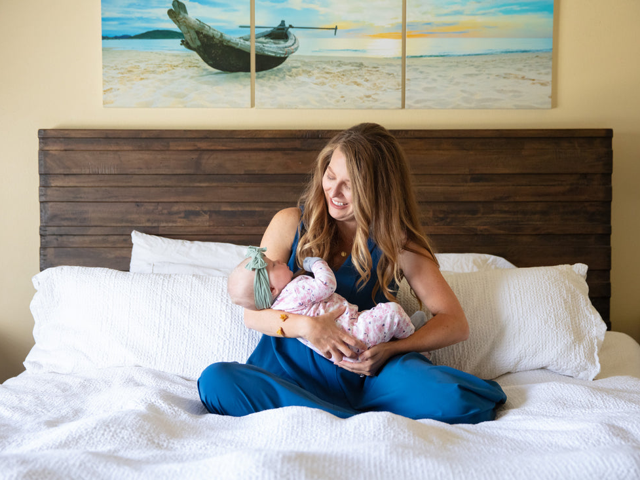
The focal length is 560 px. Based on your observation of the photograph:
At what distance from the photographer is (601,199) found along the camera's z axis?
234 cm

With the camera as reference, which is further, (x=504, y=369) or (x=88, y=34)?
(x=88, y=34)

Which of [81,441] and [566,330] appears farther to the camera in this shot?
[566,330]

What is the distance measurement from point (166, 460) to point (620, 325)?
85.3 inches

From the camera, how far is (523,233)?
2.36 metres

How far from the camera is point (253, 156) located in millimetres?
2345

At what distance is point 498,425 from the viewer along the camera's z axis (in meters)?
1.29

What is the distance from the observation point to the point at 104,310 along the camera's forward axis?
6.07 feet

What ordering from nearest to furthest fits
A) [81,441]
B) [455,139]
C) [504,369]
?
[81,441], [504,369], [455,139]

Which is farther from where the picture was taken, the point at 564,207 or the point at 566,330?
the point at 564,207

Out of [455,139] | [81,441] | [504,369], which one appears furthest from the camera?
[455,139]

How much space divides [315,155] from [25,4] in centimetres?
138

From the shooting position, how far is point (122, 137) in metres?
2.32

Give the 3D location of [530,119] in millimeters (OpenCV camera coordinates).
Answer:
(920, -526, 2449)

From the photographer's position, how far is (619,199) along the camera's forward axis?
97.1 inches

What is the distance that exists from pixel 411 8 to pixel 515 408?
1719mm

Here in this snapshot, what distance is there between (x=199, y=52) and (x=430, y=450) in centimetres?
192

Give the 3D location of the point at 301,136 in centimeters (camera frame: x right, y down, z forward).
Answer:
(-8, -43, 233)

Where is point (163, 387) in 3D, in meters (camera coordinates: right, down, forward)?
(-0.44, 0.42, 1.59)

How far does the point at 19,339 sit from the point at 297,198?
4.43 ft

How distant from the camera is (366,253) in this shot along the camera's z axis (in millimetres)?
1688

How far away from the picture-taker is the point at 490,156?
235cm

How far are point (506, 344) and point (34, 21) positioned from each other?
89.1 inches
